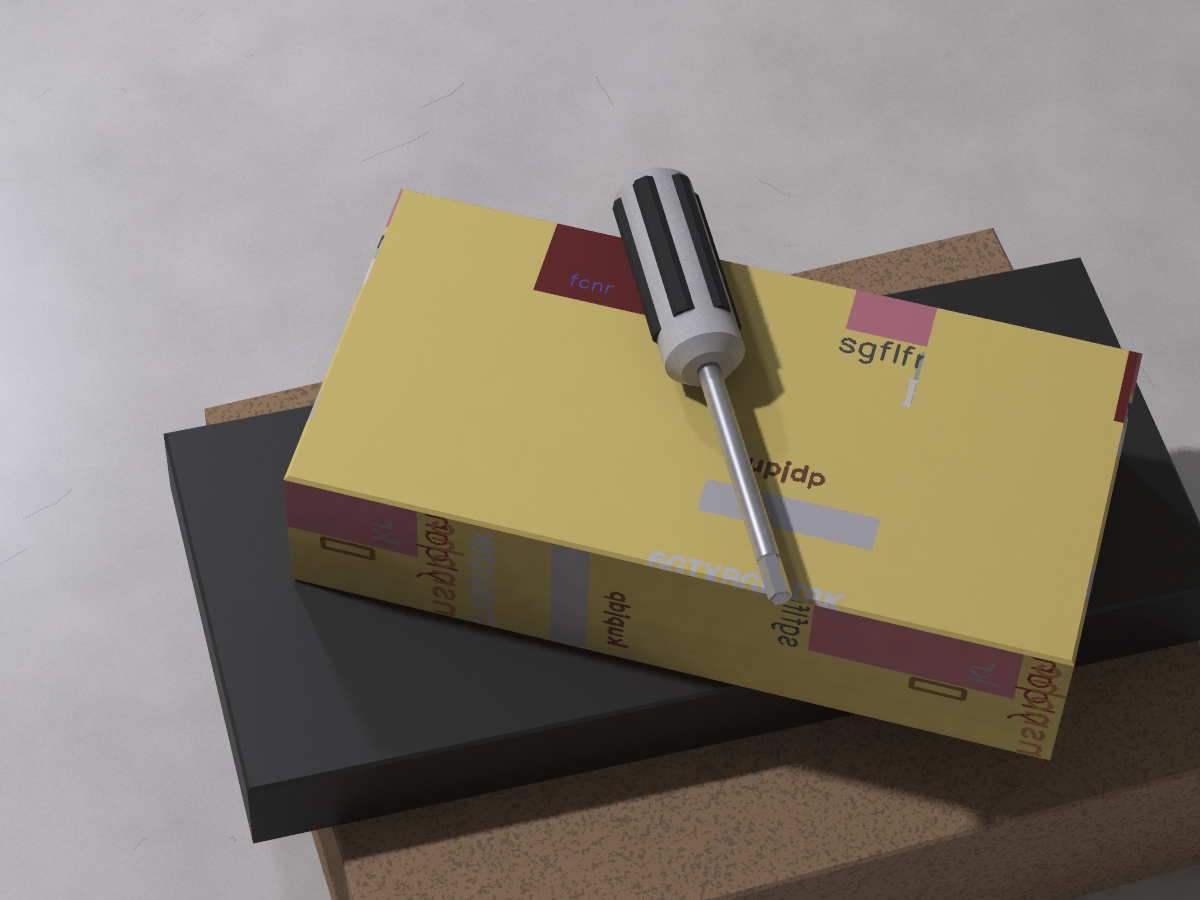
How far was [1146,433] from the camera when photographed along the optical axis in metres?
0.777

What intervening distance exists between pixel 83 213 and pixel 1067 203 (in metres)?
0.266

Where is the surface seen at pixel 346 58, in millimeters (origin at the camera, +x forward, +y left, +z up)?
(936, 71, 109)

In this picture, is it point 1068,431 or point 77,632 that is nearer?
point 1068,431

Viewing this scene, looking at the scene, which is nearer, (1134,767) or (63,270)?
(1134,767)

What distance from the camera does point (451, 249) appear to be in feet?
2.473

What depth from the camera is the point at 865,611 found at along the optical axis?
698mm

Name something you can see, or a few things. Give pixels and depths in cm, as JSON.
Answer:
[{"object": "box", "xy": [621, 502], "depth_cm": 71.3}]

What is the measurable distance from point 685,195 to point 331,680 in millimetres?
132

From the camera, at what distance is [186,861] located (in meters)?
0.783

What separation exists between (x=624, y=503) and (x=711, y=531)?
0.065 feet

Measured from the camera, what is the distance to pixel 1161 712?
2.490ft

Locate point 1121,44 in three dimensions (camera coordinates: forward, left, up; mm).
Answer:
(947, -147, 115)

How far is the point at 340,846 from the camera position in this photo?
733 mm

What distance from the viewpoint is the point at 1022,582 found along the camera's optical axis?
0.704 meters

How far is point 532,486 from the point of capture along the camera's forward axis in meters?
0.715

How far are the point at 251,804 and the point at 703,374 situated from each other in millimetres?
134

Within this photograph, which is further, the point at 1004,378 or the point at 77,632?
the point at 77,632
